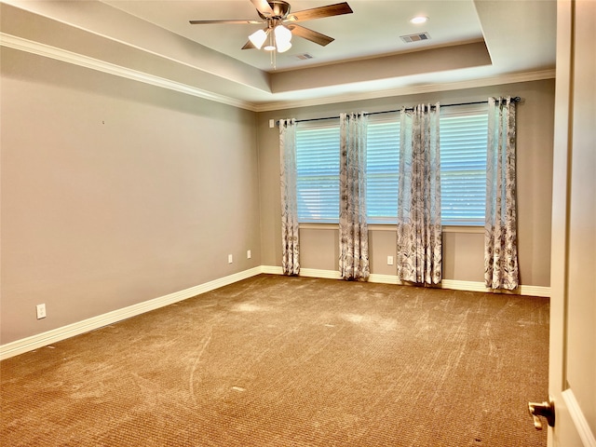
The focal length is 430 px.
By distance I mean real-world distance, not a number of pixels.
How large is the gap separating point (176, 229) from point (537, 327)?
3991mm

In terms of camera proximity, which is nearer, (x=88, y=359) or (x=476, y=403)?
(x=476, y=403)

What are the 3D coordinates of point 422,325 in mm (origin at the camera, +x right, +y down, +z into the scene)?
(1202, 986, 4184)

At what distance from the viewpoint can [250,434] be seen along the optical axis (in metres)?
2.37

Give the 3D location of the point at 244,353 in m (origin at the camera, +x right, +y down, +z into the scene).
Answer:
(-0.44, 1.06, 3.54)

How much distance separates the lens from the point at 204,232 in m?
5.68

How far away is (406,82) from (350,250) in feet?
7.71

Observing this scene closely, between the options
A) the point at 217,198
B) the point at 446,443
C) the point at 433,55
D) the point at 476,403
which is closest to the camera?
the point at 446,443

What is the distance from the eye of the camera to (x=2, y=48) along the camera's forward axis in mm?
3422

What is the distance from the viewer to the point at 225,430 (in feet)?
7.89

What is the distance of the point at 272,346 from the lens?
368cm

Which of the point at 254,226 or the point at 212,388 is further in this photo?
the point at 254,226

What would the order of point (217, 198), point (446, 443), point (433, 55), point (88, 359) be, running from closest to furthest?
1. point (446, 443)
2. point (88, 359)
3. point (433, 55)
4. point (217, 198)

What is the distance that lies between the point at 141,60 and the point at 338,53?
85.7 inches

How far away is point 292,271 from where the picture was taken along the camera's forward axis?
259 inches

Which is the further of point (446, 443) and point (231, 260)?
point (231, 260)

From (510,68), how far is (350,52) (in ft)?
5.78

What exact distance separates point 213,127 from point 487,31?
11.5ft

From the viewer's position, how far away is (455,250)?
5.55 m

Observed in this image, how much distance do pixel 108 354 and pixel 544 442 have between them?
313 centimetres

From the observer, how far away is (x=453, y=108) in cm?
542

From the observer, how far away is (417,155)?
556cm

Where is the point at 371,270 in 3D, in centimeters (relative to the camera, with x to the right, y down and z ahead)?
(104, 67, 613)
